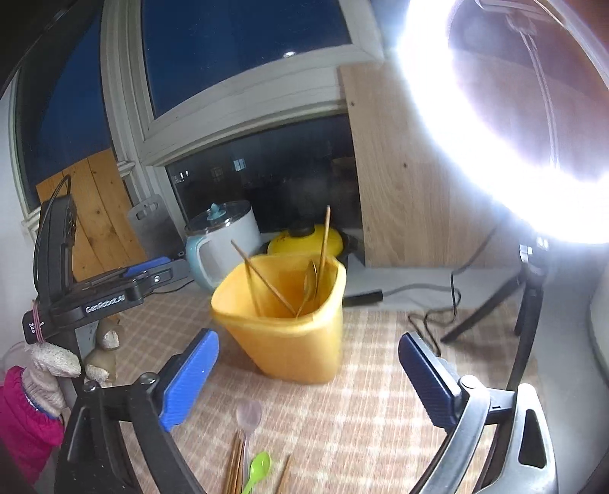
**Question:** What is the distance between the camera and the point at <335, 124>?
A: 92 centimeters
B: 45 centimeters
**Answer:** B: 45 centimeters

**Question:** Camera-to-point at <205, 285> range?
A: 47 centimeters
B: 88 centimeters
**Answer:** A: 47 centimeters

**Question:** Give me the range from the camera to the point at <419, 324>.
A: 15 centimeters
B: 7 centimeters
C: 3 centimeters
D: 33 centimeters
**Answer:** D: 33 centimeters

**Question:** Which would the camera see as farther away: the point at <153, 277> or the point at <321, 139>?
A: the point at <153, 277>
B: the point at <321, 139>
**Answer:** B: the point at <321, 139>

